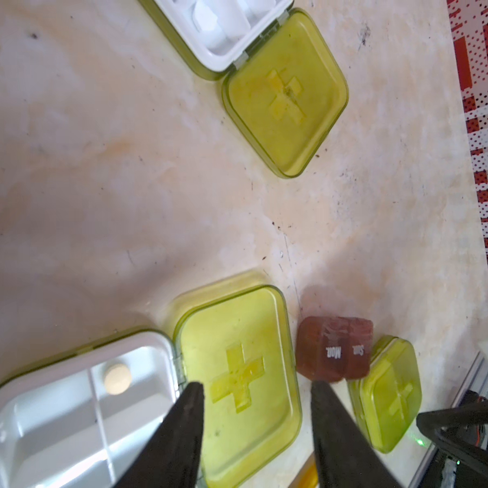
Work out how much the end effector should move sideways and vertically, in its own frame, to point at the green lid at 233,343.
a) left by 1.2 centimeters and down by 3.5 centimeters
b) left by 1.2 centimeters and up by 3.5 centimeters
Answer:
a
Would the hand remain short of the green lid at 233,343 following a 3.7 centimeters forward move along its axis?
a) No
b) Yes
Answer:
b
